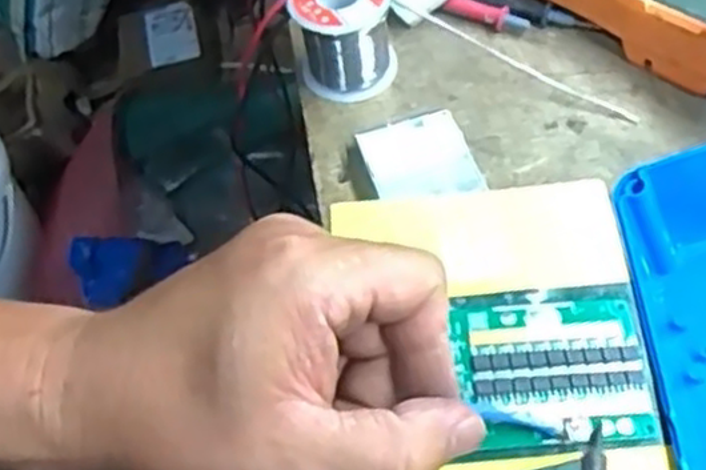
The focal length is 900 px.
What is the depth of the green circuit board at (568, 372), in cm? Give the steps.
Edges: (457, 378), (646, 358)
Actual span ≈ 6.9 cm
Span in pixels = √((646 - 457)² + (378 - 358)²) = 190 px
Depth = focal length × actual span / span in pixels = 900 × 6.9 / 190 = 32.7 cm
